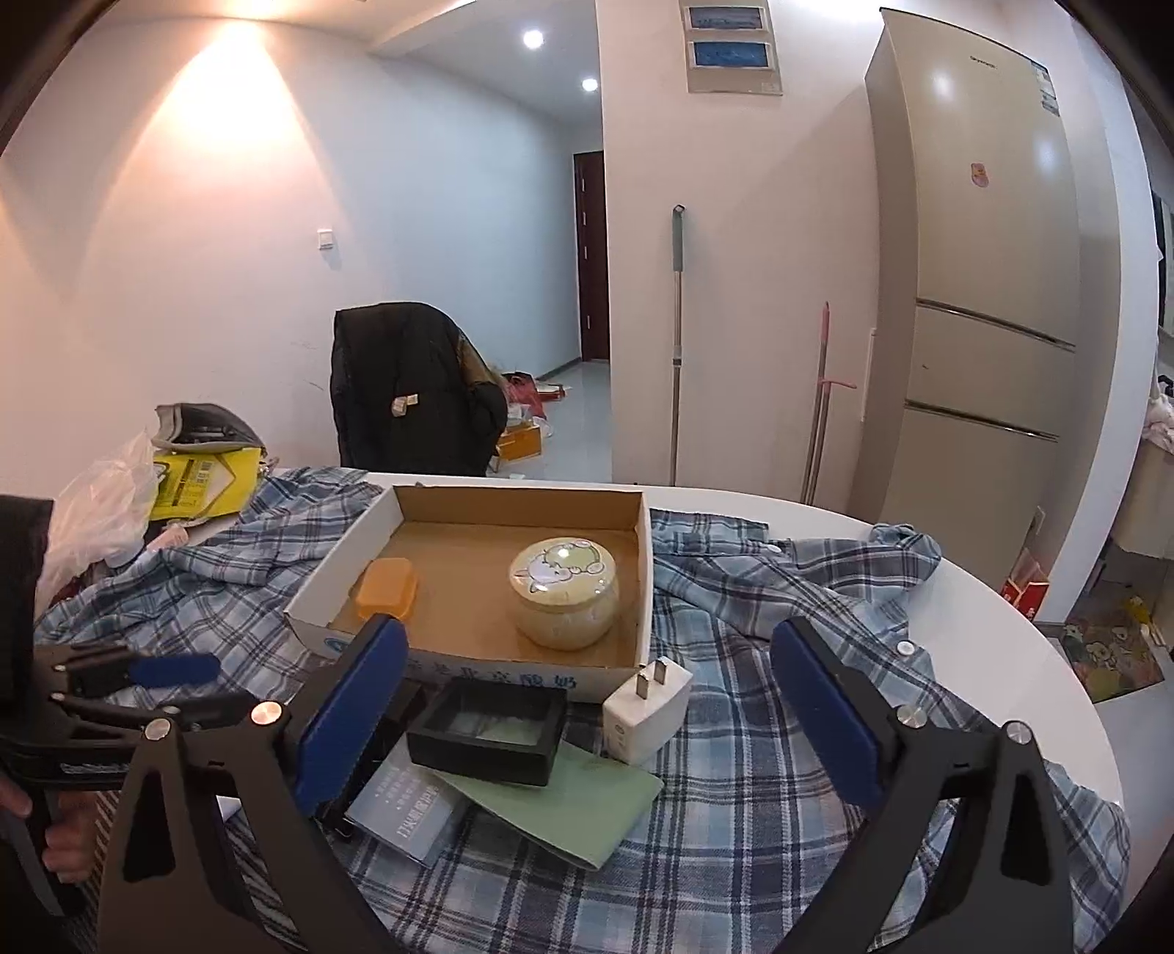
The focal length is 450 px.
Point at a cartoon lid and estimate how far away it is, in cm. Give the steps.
Position in the image: (563, 591)
Opposite edges: (510, 572), (615, 572)
Size in pixels = 615 - 510 = 105 px
Actual size ≈ 6.7 cm
Depth = focal length · actual size / size in pixels = 450 · 6.7 / 105 = 28.7 cm
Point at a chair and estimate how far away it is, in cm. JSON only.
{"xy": [414, 390], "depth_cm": 139.9}
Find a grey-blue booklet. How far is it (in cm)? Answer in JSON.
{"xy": [406, 812], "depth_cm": 16.0}
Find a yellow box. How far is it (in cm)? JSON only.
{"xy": [205, 480], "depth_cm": 48.0}
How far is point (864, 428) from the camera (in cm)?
130.8
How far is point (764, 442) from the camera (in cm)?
150.7
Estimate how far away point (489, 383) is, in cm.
146.4
